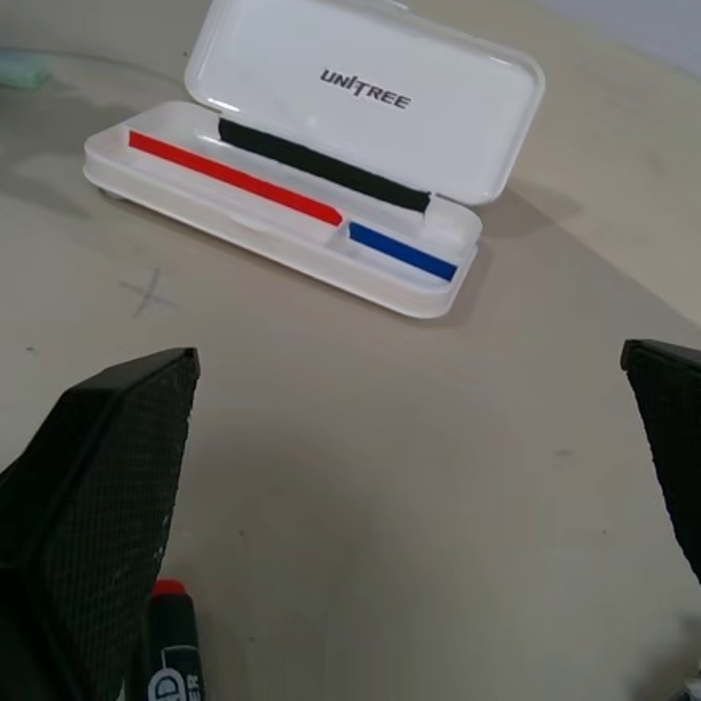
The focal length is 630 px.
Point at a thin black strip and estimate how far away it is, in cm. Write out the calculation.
Position in the image: (249, 139)
Endpoints: (219, 127), (428, 205)
Apparent size = √((428 − 219)² + (205 − 127)²) = 223 px
Real size ≈ 12.0 cm
Distance = focal length × real size / apparent size = 630 × 12.0 / 223 = 33.9 cm
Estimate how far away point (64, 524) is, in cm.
5.8
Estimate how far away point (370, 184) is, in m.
0.32
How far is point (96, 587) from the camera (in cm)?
6.4
